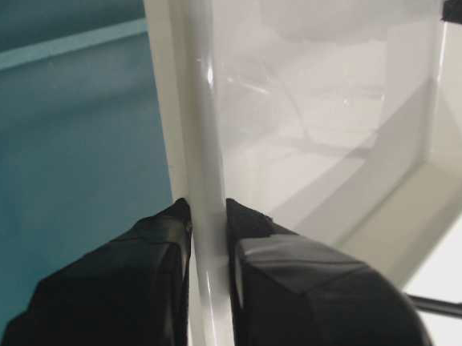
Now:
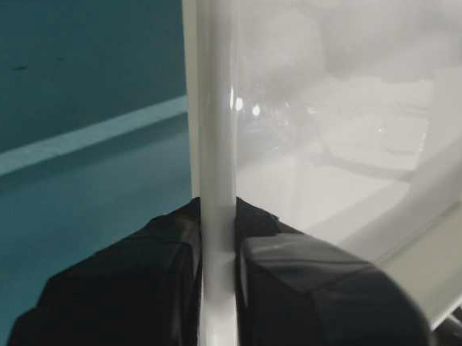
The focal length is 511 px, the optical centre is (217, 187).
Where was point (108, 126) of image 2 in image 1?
out of view
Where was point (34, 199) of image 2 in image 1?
out of view
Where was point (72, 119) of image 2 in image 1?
out of view
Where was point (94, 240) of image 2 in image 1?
out of view
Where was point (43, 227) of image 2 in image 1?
out of view
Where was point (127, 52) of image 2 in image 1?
out of view
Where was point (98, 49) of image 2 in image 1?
out of view
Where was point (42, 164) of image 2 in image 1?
out of view
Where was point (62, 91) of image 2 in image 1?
out of view
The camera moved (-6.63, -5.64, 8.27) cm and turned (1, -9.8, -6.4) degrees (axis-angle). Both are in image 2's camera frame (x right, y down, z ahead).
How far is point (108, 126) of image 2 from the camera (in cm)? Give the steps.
In image 1: out of view, so can't triangulate
Depth: about 30.1 cm
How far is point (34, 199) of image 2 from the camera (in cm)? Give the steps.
In image 1: out of view, so can't triangulate
Depth: about 29.0 cm
